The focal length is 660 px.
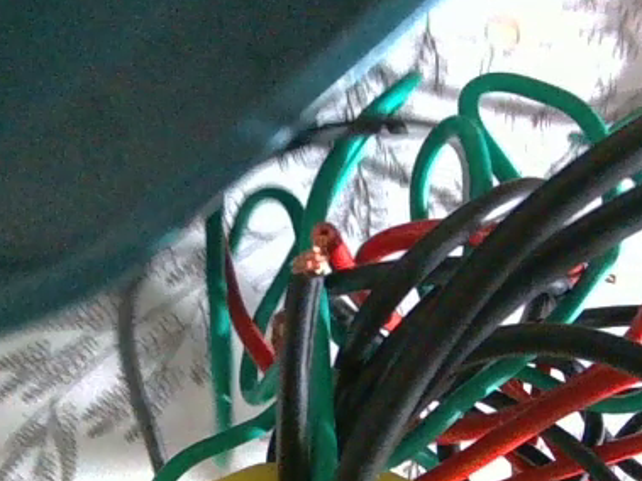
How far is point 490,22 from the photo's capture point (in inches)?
6.60

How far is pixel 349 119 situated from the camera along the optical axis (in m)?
0.16

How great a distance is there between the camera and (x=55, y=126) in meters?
0.14

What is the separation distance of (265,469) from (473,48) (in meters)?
0.12

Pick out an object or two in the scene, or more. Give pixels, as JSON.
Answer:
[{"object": "green cable", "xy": [322, 442]}, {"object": "black cable", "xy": [297, 409]}]

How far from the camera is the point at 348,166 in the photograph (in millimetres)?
147

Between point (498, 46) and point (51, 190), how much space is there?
0.369 feet

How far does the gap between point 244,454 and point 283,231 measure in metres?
0.05

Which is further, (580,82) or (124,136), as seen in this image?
(580,82)

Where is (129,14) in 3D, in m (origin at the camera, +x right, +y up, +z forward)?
(-0.044, 0.051, 0.150)

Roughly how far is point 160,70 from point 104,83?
13 millimetres

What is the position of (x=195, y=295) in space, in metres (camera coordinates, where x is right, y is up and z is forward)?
(-0.028, -0.012, 0.144)

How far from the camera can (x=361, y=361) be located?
0.07m

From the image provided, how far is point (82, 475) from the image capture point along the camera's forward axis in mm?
134

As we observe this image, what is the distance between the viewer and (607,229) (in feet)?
0.18

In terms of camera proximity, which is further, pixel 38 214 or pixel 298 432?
pixel 38 214

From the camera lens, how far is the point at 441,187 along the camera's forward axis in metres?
0.16
